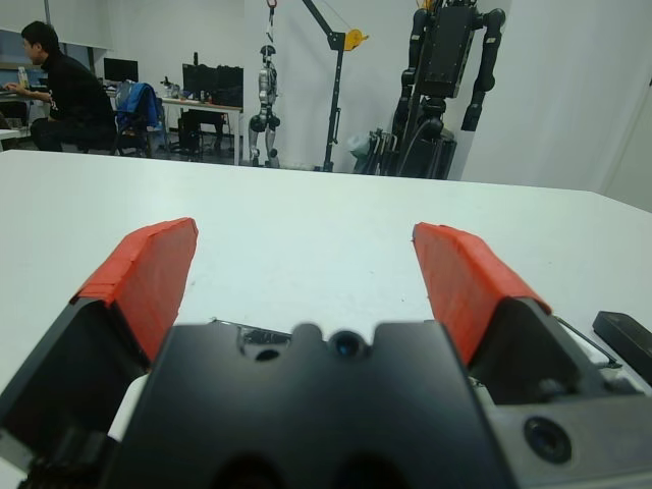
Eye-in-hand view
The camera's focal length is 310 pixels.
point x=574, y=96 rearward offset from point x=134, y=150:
1.4 ft.
